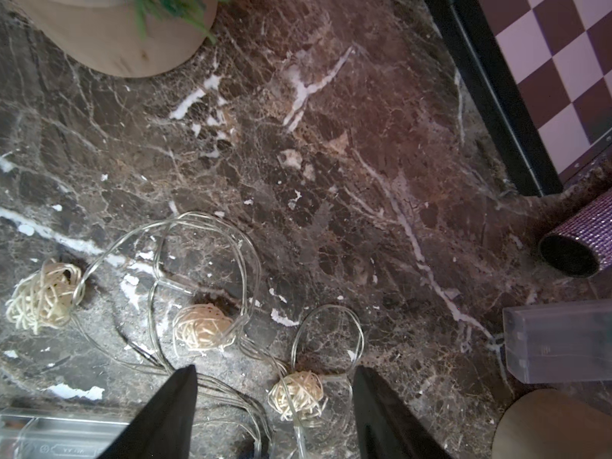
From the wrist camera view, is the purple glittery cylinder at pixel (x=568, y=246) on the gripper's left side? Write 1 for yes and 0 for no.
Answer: 0
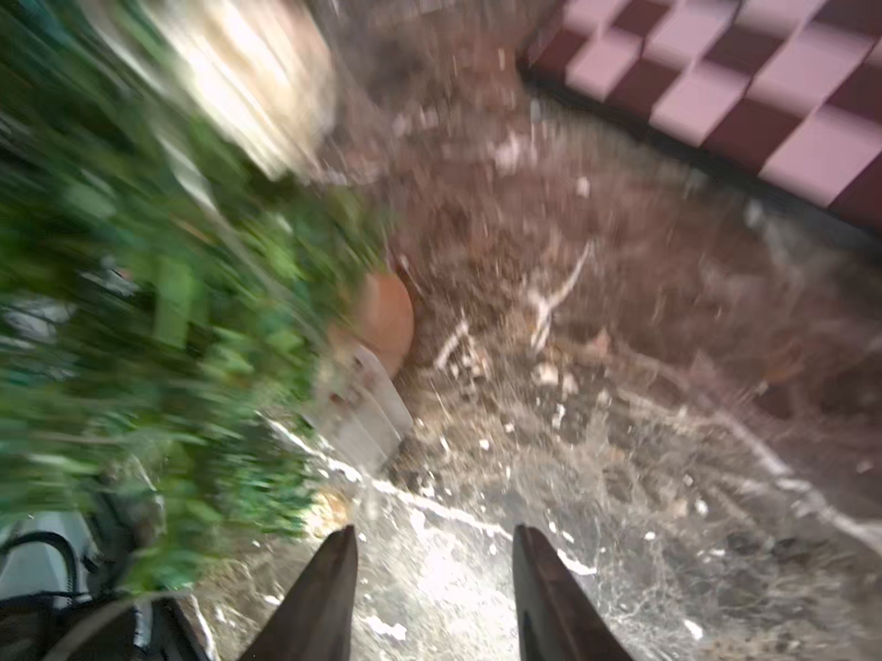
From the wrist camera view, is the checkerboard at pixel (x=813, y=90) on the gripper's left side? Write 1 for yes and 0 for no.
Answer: 0
